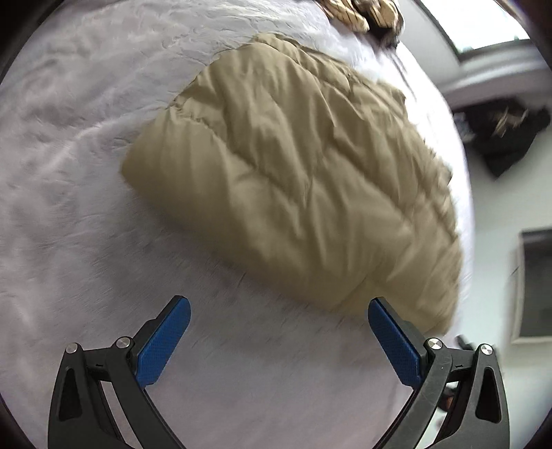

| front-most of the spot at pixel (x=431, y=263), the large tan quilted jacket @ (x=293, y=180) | The large tan quilted jacket @ (x=293, y=180) |
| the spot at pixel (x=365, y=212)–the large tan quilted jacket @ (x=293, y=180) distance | 2.5 in |
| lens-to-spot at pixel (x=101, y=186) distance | 4.4 in |
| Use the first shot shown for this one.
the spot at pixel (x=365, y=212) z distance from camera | 6.1 in |
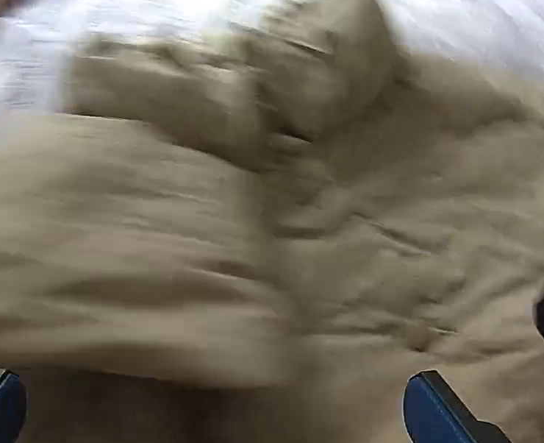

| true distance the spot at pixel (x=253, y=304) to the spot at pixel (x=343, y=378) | 1.8 in |
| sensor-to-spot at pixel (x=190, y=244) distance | 7.4 in |
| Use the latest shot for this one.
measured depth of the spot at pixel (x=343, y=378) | 6.6 in |
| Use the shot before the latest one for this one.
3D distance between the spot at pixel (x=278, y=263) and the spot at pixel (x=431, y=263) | 7.9 in |
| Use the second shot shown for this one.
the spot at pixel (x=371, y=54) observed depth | 11.5 in |
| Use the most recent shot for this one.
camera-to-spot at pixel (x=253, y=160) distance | 10.3 in |
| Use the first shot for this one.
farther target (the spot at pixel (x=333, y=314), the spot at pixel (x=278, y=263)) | The spot at pixel (x=333, y=314) |
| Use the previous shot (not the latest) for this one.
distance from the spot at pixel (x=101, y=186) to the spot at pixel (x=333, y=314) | 9.3 in |
